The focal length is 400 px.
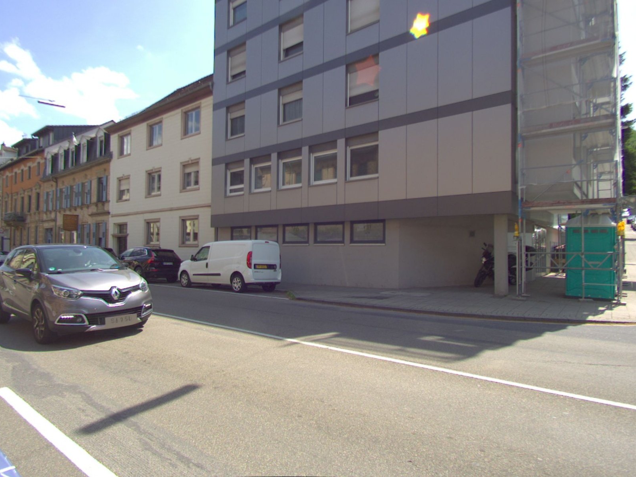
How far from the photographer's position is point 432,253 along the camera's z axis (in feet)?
47.2

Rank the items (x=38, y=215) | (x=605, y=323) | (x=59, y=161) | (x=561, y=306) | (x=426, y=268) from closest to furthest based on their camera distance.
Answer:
(x=605, y=323) → (x=561, y=306) → (x=426, y=268) → (x=59, y=161) → (x=38, y=215)

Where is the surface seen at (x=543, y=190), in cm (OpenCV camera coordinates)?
(634, -132, 1171)

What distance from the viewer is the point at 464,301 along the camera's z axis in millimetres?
11075

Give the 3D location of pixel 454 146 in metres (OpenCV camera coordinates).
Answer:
(4.19, -2.76, 12.58)

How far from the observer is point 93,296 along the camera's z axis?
19.8ft

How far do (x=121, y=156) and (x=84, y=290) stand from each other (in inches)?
965

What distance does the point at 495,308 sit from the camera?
32.0 ft

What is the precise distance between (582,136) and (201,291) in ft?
41.8

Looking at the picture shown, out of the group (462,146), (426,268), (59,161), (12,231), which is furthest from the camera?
(12,231)

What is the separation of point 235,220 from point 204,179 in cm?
383

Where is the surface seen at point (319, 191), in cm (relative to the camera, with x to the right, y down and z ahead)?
(6, -178, 1560)

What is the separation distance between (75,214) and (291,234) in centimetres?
2414

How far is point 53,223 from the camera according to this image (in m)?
34.3

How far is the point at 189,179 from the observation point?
2266cm

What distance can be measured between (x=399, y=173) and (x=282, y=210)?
5.45 metres

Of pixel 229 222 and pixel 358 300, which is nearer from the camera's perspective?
pixel 358 300

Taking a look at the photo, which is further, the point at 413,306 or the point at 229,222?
the point at 229,222

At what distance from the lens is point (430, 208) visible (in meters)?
12.9

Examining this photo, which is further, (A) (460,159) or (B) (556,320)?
(A) (460,159)

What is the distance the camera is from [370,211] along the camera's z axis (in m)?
14.3

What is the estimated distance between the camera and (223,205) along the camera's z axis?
19155 mm

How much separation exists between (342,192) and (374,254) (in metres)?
2.54
